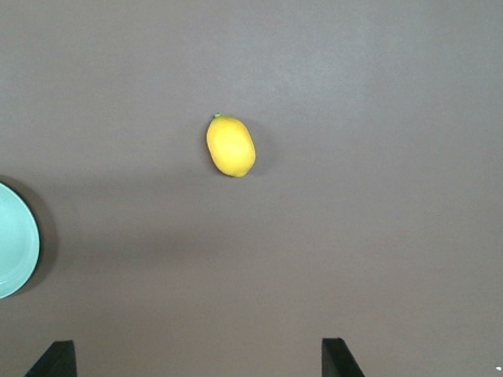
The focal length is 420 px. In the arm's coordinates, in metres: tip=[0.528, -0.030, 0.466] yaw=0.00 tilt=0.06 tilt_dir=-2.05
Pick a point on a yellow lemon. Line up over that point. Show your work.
Yellow lemon: pixel (228, 139)
Where the gripper would land: (226, 179)
Offset right in the image: about 0.005 m
Offset up in the image: about 0.061 m
Image right, in the arm's axes = (cos(yaw), sin(yaw)) = (cos(0.00), sin(0.00)) = (1.000, 0.000)
Image up, in the arm's axes = (-sin(yaw), cos(yaw)) = (0.000, 1.000)
Move = offset right * image right + offset up * image up = 0.005 * (1.000, 0.000) + 0.061 * (0.000, 1.000) = (0.005, 0.061) m
Target = tip + move = (0.528, -0.030) + (0.005, 0.061) = (0.533, 0.031) m
Distance to move = sqrt(0.005^2 + 0.061^2) = 0.061 m
Lined up before moving (within 0.02 m)? 0.061 >= 0.02, so no
